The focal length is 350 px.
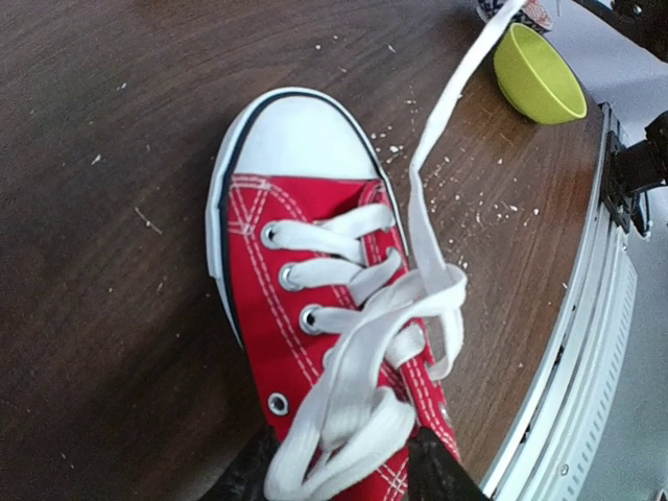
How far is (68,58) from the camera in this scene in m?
0.138

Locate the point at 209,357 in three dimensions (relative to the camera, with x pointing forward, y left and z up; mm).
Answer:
(142, 58, -42)

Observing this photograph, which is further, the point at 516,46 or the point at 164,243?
the point at 516,46

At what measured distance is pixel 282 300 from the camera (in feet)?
0.380

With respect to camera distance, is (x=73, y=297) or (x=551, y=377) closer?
(x=73, y=297)

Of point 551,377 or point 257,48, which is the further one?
point 551,377

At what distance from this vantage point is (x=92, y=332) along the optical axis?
0.122 metres

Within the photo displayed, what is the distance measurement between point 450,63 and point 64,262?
321mm

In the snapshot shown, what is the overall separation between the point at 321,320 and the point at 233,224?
0.151 feet

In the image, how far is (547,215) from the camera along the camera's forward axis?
27.4 cm

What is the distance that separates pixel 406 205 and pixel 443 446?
15.2 centimetres

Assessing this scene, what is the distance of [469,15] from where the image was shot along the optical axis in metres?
0.324

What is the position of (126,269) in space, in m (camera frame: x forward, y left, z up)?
(0.135, 0.095, -0.004)

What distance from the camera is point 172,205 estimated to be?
5.91 inches

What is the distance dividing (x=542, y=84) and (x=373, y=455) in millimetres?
302

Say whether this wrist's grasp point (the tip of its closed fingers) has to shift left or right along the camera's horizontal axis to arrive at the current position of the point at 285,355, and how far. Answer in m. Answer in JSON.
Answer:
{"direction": "left", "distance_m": 0.020}

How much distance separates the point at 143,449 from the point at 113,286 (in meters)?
0.072

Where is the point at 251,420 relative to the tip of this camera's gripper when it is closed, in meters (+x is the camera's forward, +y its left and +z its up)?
(0.049, 0.042, -0.018)

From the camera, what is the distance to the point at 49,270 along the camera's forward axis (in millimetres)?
118

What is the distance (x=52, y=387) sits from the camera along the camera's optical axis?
0.108 m

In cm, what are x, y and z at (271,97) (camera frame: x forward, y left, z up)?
(13.3, 2.9, 6.8)

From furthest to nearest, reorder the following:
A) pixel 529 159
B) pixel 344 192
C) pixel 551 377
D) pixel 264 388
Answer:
pixel 529 159 → pixel 551 377 → pixel 344 192 → pixel 264 388

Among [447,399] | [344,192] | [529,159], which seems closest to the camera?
[344,192]

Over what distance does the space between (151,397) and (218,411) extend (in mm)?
30

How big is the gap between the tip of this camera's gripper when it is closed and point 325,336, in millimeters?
36

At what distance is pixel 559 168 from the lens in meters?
0.309

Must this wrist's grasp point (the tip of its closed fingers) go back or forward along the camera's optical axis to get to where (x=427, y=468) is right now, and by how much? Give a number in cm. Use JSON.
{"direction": "back", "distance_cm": 1.9}
